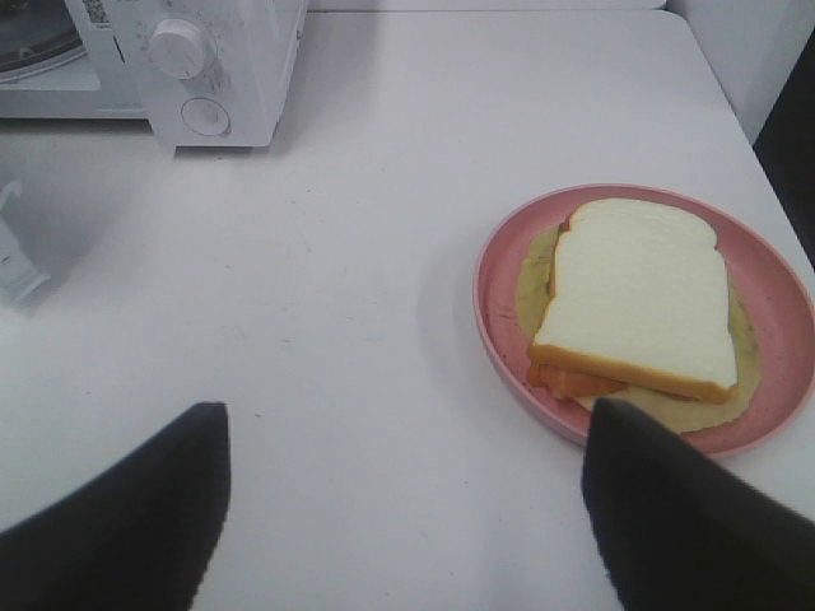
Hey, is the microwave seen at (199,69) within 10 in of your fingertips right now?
No
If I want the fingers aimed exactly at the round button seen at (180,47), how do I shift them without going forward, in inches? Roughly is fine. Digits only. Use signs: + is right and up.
-6, 3
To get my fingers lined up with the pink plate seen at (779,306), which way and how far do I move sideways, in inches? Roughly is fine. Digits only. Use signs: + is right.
10
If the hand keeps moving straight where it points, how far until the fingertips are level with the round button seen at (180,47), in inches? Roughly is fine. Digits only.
14
